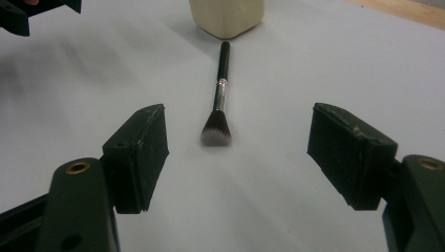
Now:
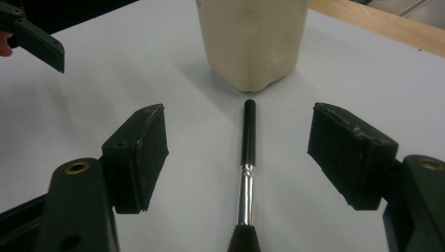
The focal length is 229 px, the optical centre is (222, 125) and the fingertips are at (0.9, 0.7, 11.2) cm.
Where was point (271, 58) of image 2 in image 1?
[240, 5]
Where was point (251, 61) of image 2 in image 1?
[224, 8]
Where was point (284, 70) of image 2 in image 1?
[253, 21]
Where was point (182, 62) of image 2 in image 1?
[172, 22]
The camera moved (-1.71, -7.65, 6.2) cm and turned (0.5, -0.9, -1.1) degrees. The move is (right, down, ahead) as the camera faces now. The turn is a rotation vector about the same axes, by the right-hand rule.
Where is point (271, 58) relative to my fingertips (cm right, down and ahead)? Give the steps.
Same point in image 1: (240, 5)
Lens distortion: small
Without the rotation = (240, 5) rotated by (-0.5, 0.9, 1.1) degrees = (246, 8)
Disparity in y = 8 - 58 = -50 px
Pixels from centre = 8 - 125 = -117 px
Depth = (focal length × move down - pixels from centre × move ahead) / disparity = (229 × (-7.65) - (-117) × 6.2) / (-50) = (-1751.85 - (-725.4)) / (-50) = -1026.45 / (-50) = 20.5 cm
Right of the camera = (x - centre x) × depth / focal length = (271 - 222) × 20.5 / 229 = 4.4 cm
Down from the camera = (y - centre y) × depth / focal length = (58 - 125) × 20.5 / 229 = -6.0 cm
From the fingertips = (right, down, depth) - fingertips = (4.4, -6.0, 20.5) - (0.9, 0.7, 11.2) = (3.5, -6.7, 9.3) cm
Would the fingertips close on that exact spot? no
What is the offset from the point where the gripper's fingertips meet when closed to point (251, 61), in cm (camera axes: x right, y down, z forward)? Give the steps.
Same point in image 1: (224, 8)
Lens distortion: small
Without the rotation = (224, 8) rotated by (-0.5, 0.9, 1.1) degrees = (230, 11)
Disparity in y = 11 - 61 = -50 px
Pixels from centre = 11 - 125 = -114 px
Depth = (focal length × move down - pixels from centre × move ahead) / disparity = (229 × (-7.65) - (-114) × 6.2) / (-50) = (-1751.85 - (-706.8)) / (-50) = -1045.05 / (-50) = 20.9 cm
Right of the camera = (x - centre x) × depth / focal length = (251 - 222) × 20.9 / 229 = 2.6 cm
Down from the camera = (y - centre y) × depth / focal length = (61 - 125) × 20.9 / 229 = -5.8 cm
From the fingertips = (right, down, depth) - fingertips = (2.6, -5.8, 20.9) - (0.9, 0.7, 11.2) = (1.7, -6.5, 9.7) cm
Would the fingertips close on that exact spot? no
